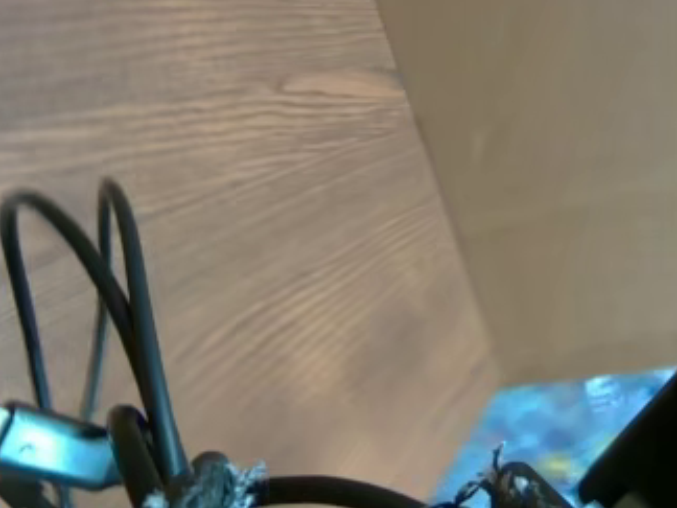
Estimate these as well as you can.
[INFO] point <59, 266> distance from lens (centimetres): 40.0
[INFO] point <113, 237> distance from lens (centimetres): 43.5
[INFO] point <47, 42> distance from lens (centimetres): 42.7
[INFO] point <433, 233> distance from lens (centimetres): 81.1
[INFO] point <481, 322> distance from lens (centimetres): 86.8
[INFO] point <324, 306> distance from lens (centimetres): 60.0
